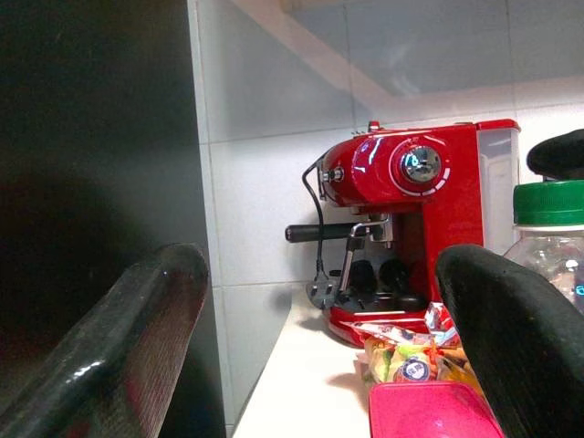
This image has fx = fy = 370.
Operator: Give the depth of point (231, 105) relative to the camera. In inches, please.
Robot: about 28.4 in
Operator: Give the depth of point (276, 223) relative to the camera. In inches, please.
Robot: about 28.7 in
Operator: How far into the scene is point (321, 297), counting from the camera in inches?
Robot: about 20.9 in
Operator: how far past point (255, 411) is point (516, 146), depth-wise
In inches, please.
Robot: about 5.6 in
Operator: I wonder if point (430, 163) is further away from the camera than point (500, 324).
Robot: yes
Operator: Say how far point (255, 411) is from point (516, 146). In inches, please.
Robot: about 17.4 in
